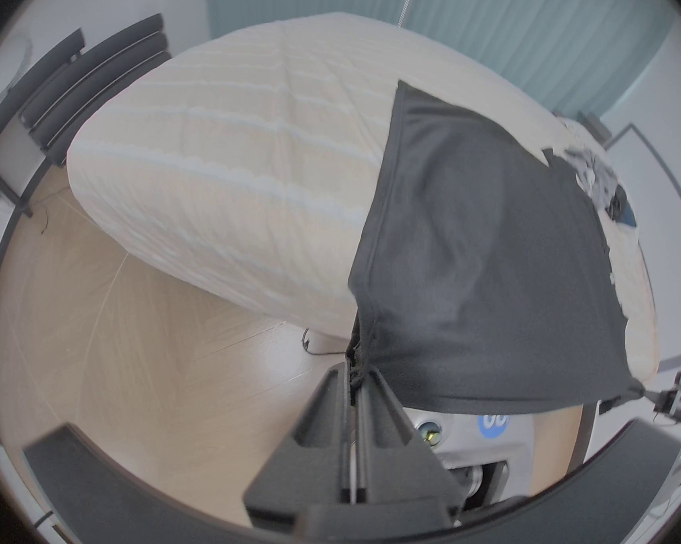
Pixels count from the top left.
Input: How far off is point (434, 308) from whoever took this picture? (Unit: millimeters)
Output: 150 millimeters.
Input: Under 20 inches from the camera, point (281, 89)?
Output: yes
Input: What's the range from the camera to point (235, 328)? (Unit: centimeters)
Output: 50.0 centimeters from the camera.
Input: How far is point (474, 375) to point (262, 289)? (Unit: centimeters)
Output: About 24.4 centimeters.
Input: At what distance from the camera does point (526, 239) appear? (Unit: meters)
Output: About 0.185 meters from the camera.
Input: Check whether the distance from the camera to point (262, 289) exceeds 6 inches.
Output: yes
